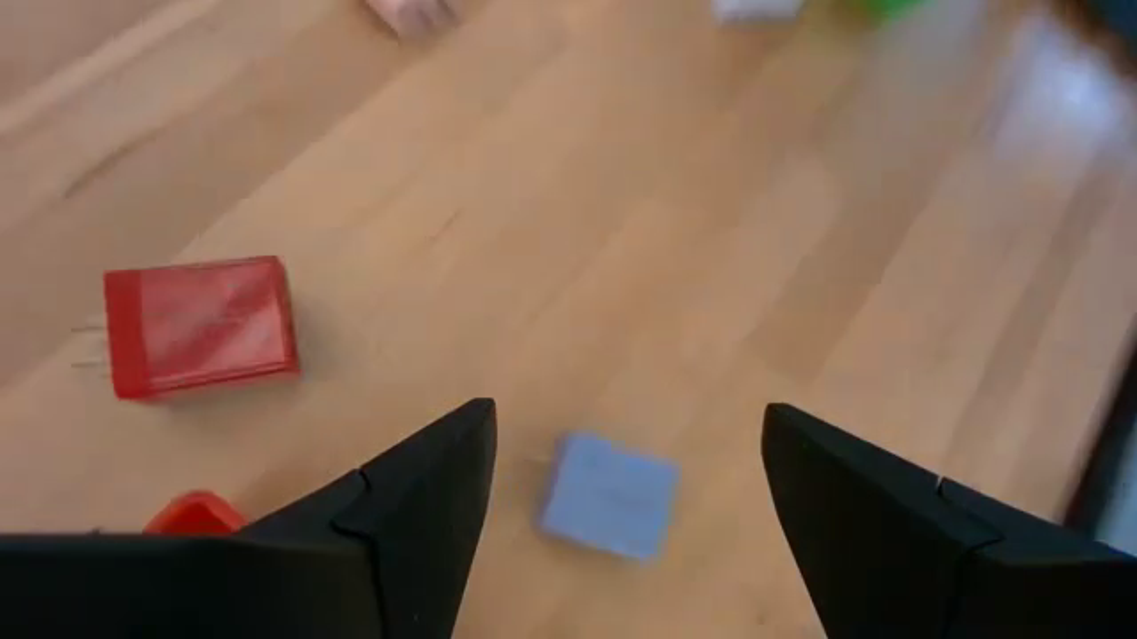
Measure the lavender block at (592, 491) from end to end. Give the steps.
True size ~ 6.0 cm
Endpoints: (547, 479), (671, 512)
Size in the image = sqrt((671 - 547)**2 + (512 - 479)**2) = 128 px
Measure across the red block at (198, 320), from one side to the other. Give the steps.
True size ~ 4.5 cm
Endpoints: (193, 264), (205, 386)
Size in the image = sqrt((205 - 193)**2 + (386 - 264)**2) = 123 px
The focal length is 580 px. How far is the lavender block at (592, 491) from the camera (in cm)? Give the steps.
Distance = focal length * true size / size in the image = 580 * 6.0 / 128 = 27.2 cm
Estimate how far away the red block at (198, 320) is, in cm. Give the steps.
Distance = focal length * true size / size in the image = 580 * 4.5 / 123 = 21.2 cm
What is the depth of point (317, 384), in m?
0.26
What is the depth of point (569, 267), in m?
0.31
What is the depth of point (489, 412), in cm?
10.1
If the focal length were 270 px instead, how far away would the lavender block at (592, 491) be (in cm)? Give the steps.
Distance = focal length * true size / size in the image = 270 * 6.0 / 128 = 12.7 cm
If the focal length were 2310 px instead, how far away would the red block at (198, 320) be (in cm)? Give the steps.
Distance = focal length * true size / size in the image = 2310 * 4.5 / 123 = 84.5 cm
